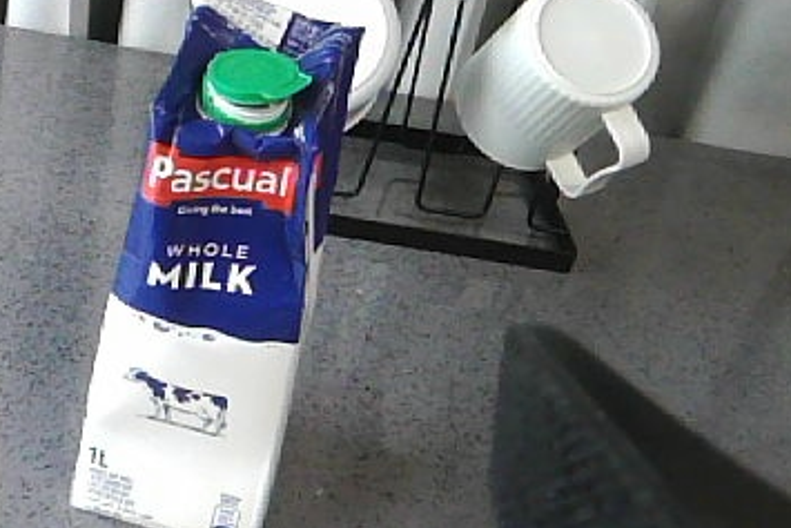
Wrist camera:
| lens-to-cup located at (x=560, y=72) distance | 56.6 centimeters. |
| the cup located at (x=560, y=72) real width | 11.6 centimeters. |
